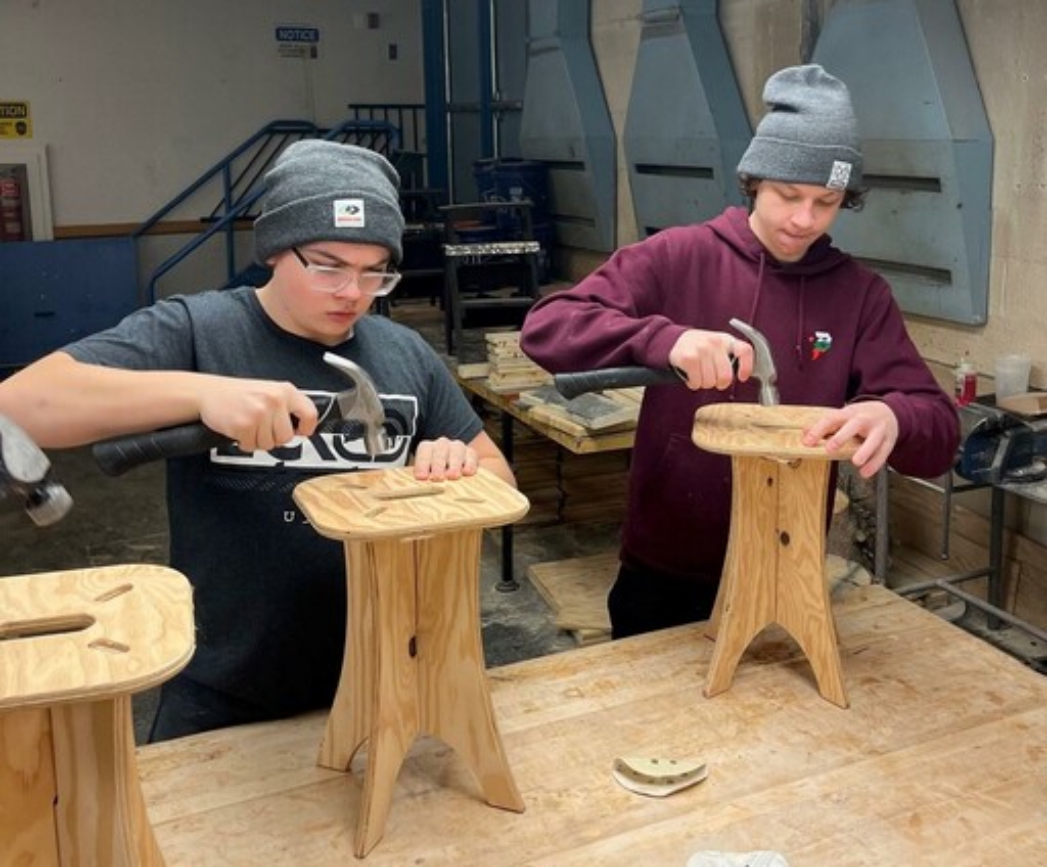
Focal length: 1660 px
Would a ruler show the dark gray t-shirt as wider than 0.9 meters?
nope
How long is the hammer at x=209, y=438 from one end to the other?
0.33 meters
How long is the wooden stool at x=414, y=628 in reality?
0.43 meters
